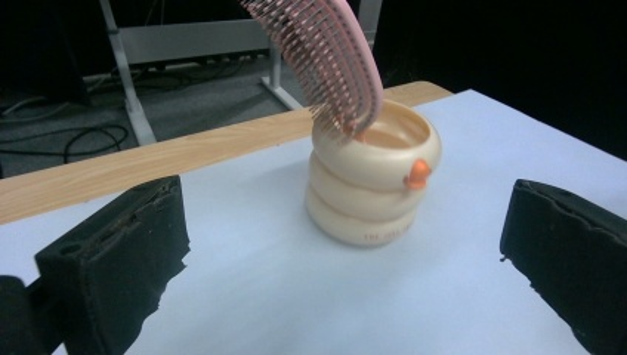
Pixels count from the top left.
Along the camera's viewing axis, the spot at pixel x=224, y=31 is 155.3 cm out.
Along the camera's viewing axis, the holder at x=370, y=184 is 24.5 cm out.
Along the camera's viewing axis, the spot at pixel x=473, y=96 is 54.9 cm out.
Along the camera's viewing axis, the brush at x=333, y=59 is 19.2 cm out.
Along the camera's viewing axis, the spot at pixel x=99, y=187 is 32.4 cm out.
